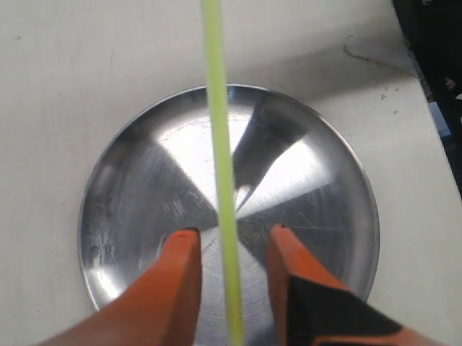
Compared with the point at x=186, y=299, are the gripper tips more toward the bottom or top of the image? top
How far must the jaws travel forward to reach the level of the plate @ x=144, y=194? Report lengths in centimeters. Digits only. 20.0
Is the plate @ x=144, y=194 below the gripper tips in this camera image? no
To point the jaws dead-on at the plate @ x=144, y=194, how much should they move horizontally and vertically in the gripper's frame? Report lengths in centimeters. left 8.2 / down 7.9
